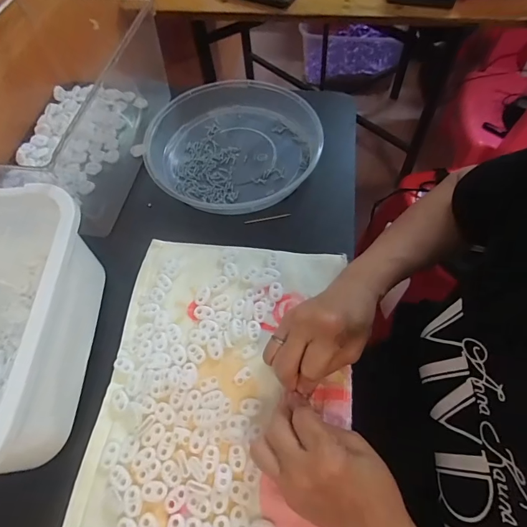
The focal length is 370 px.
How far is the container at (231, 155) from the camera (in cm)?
50.9
